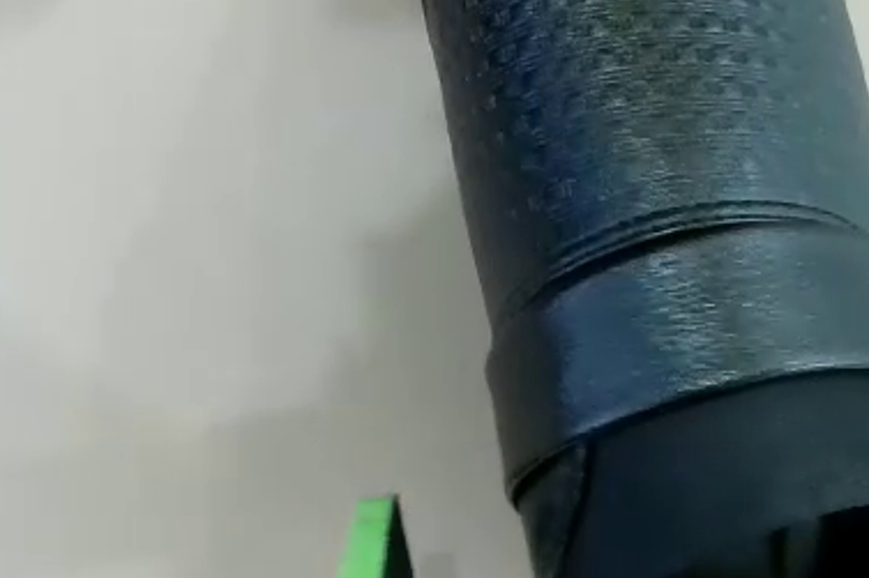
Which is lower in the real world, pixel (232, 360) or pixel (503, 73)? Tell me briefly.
It's pixel (232, 360).
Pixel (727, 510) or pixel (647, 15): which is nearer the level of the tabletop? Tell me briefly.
Pixel (647, 15) is lower.
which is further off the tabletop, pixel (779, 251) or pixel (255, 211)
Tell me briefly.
Pixel (779, 251) is higher.
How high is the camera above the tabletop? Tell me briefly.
The camera is at 18.2 cm.
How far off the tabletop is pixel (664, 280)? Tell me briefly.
It's 7.9 cm up.
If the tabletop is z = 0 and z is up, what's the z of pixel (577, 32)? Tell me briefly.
Its height is 5.7 cm.
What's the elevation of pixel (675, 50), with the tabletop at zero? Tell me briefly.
It's 6.2 cm up.
